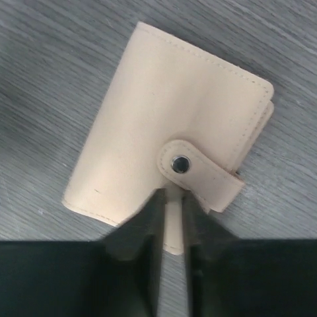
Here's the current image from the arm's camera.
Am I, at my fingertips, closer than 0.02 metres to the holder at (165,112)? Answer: No
